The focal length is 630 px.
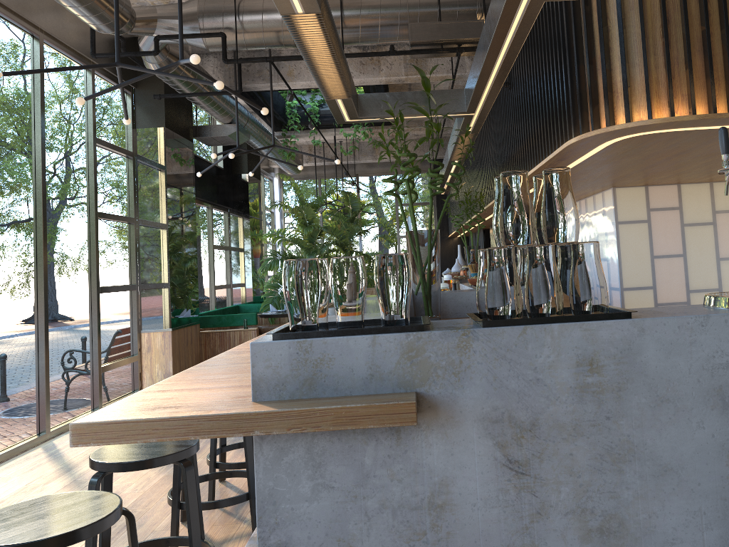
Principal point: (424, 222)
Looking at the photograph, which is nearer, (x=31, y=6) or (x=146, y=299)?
(x=31, y=6)

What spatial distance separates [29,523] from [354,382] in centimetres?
107

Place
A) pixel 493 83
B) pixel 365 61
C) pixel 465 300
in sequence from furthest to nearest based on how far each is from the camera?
pixel 365 61 → pixel 465 300 → pixel 493 83

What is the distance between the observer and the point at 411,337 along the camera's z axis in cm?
164

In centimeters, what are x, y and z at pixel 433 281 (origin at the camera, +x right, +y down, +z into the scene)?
(5, 33, 353)

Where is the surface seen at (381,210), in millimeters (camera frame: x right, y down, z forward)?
(-1114, -318, 16147)

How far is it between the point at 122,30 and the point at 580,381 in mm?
5328

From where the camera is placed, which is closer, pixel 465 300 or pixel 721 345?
pixel 721 345

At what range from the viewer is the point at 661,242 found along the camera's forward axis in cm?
621

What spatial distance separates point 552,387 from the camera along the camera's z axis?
1.64 metres

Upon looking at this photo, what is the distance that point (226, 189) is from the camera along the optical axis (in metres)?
11.4

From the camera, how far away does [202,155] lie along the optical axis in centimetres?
1043

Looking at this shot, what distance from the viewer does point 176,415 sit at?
1508 millimetres

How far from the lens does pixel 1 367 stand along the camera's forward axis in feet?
17.0

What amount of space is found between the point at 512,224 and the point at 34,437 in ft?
18.4

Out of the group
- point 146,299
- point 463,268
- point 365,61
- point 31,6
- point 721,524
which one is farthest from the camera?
point 365,61

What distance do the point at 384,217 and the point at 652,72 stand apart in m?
13.0

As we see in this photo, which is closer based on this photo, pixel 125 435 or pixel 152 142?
pixel 125 435

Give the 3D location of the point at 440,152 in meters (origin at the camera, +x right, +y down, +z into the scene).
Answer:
(0.38, -1.71, 15.39)

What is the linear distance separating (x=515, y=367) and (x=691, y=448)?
0.50 metres

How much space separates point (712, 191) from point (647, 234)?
0.78m

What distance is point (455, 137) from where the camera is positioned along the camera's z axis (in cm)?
493

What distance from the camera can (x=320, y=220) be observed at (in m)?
16.0
